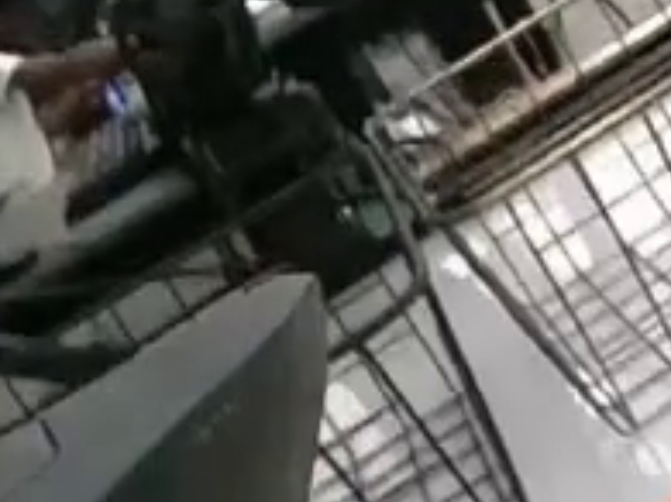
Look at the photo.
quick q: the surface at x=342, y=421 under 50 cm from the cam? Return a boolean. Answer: false
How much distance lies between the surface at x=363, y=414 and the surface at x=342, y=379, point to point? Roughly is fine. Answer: approximately 5 cm
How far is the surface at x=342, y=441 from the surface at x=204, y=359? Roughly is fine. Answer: approximately 50 cm
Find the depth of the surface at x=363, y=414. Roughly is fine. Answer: approximately 61 cm
